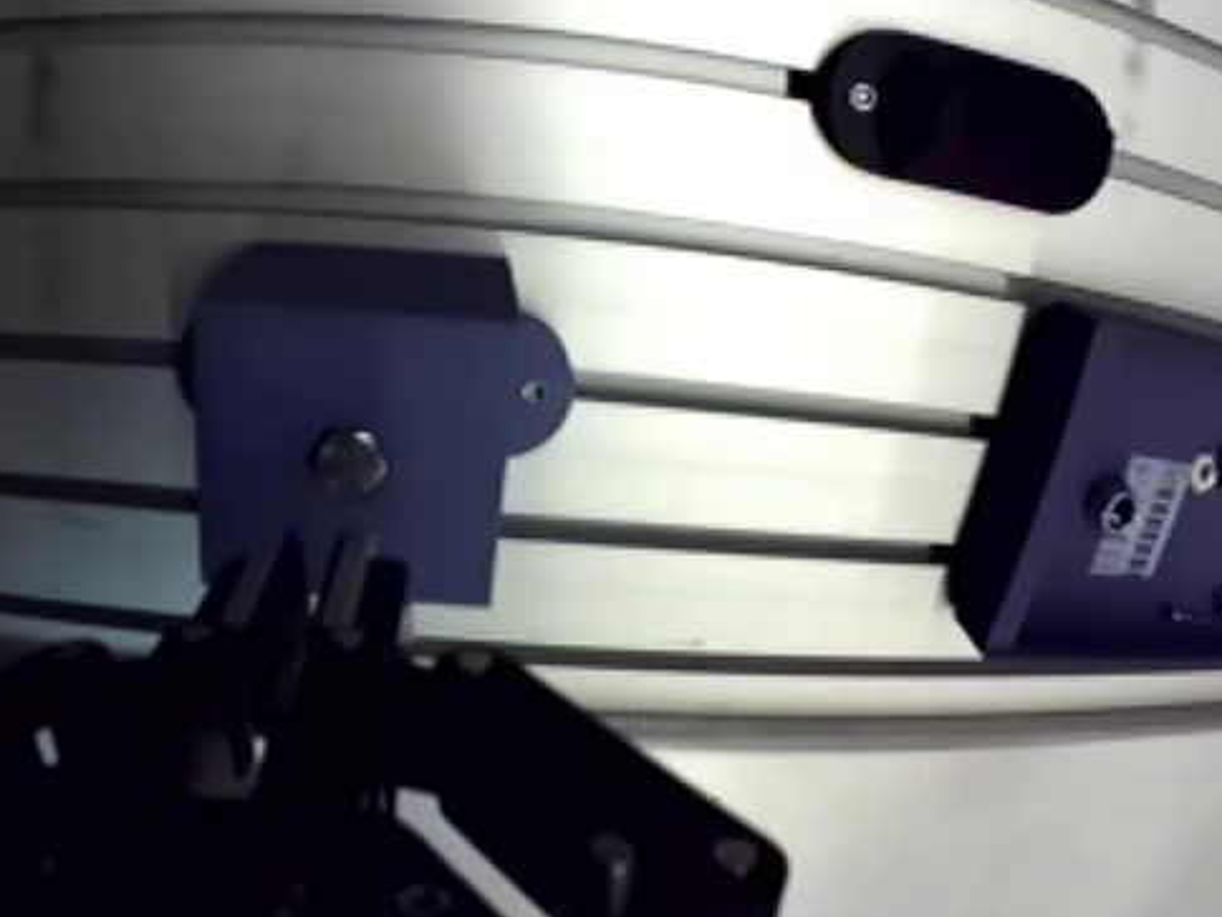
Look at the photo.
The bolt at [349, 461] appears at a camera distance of 22.4cm.
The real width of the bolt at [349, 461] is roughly 1.8cm.
